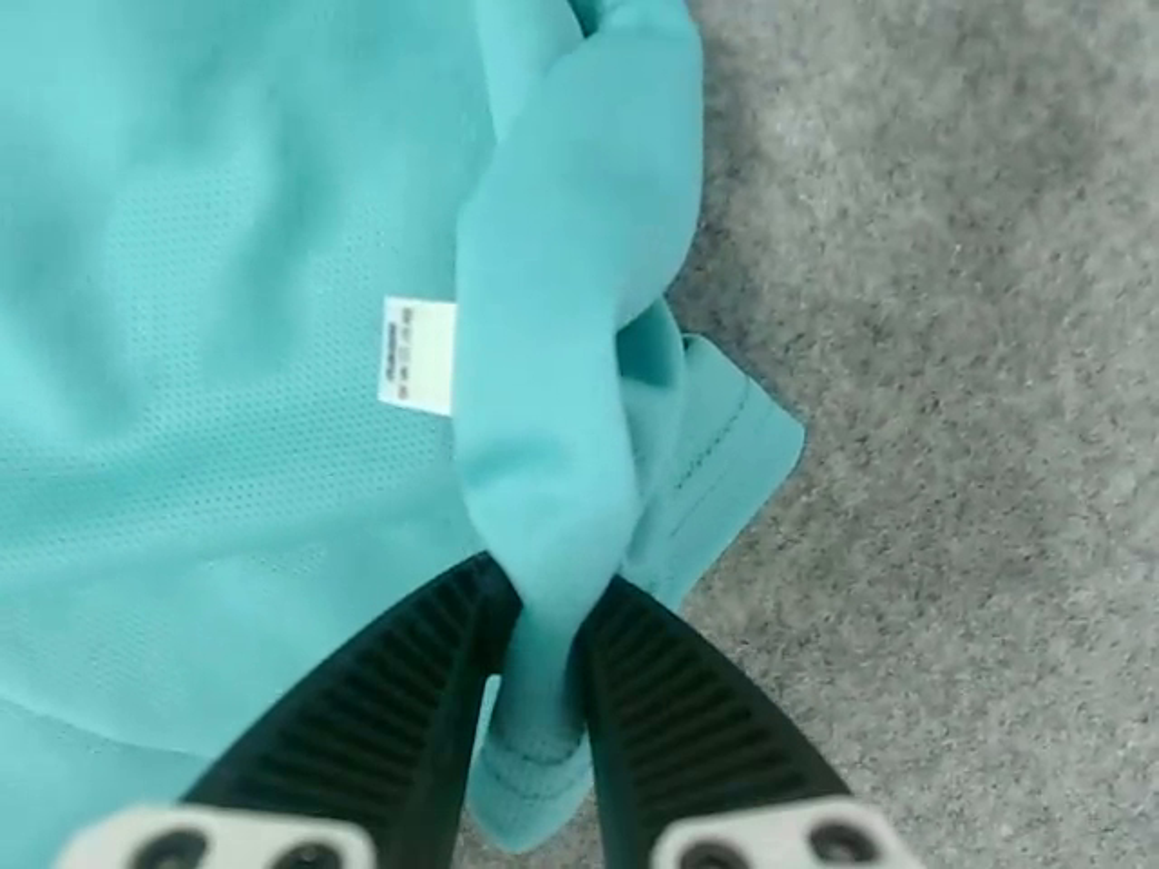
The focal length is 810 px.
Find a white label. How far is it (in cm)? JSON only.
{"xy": [419, 355], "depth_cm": 13.2}
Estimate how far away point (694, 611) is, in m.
0.174
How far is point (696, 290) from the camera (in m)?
0.154
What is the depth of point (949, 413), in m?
0.173
